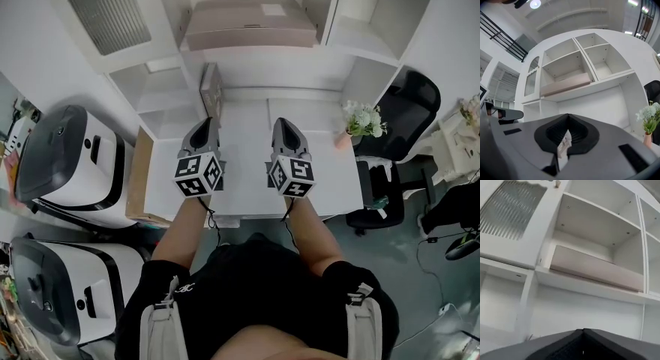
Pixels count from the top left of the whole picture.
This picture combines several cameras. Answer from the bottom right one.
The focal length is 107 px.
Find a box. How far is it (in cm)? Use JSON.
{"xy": [593, 269], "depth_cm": 29.8}
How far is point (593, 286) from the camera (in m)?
0.344
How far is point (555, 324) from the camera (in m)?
0.488
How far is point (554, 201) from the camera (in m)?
0.323
